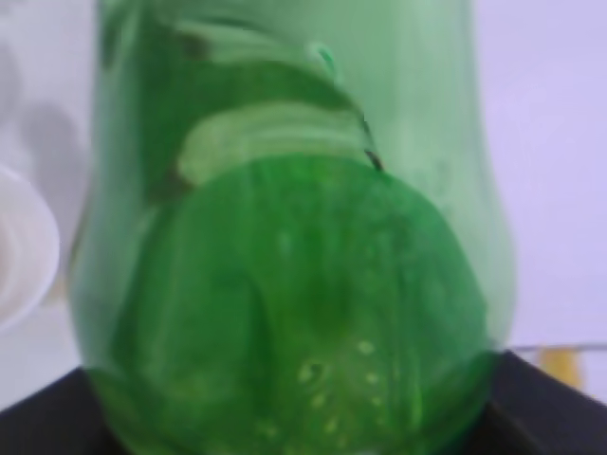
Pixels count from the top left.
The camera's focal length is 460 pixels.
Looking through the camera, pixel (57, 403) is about 0.067 meters away.
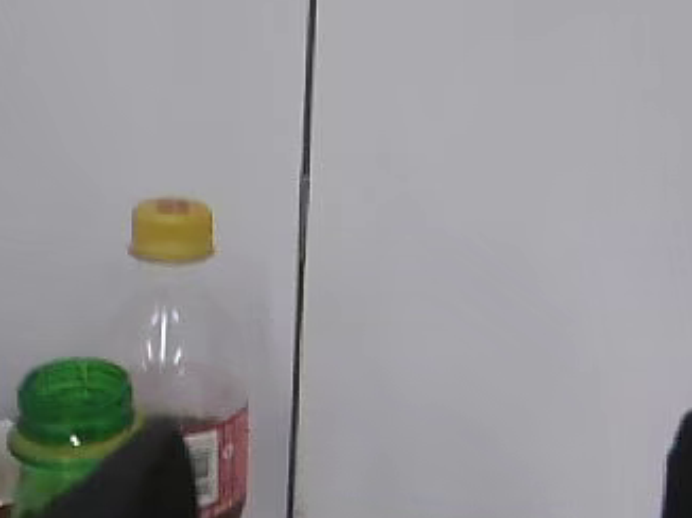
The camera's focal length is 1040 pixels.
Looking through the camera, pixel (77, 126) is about 0.527 meters away.
